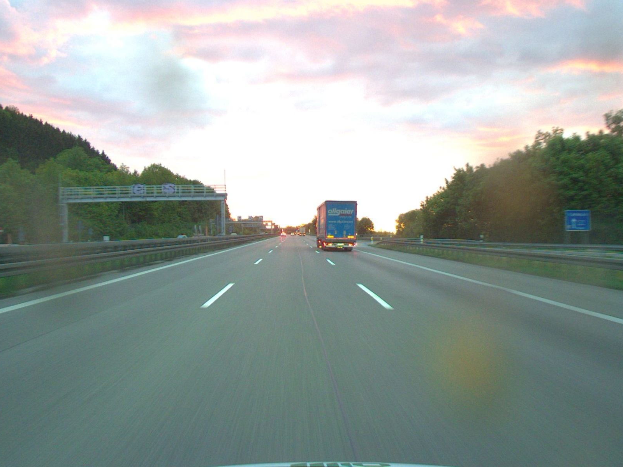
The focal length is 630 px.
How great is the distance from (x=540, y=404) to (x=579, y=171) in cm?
6071

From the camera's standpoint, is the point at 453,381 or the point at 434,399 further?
the point at 453,381

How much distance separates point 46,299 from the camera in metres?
14.2

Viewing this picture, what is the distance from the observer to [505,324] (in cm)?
1062

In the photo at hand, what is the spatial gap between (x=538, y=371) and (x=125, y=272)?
19.9 meters

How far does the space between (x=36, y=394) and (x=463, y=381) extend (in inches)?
167

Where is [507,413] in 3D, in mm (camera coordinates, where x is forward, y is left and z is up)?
(5429, -1689, -1476)

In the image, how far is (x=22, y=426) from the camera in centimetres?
494

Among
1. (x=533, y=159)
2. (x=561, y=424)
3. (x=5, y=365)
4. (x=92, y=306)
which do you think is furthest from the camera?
(x=533, y=159)

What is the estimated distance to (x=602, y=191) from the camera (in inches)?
2483

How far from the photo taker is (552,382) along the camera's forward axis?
6565mm

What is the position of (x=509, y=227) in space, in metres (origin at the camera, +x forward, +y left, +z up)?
(70.75, -22.23, 0.62)

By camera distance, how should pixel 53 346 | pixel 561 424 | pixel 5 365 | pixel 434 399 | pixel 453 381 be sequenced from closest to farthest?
pixel 561 424, pixel 434 399, pixel 453 381, pixel 5 365, pixel 53 346

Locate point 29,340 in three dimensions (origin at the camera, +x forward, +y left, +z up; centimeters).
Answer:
(897, 404, -146)

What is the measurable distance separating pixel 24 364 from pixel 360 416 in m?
4.10

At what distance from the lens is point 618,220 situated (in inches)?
2334

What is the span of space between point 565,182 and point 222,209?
3896cm

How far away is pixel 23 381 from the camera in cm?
645

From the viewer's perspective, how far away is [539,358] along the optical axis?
785 centimetres

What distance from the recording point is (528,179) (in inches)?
2492

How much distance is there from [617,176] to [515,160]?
1545cm

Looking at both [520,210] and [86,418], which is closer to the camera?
[86,418]

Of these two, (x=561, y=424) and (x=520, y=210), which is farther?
(x=520, y=210)
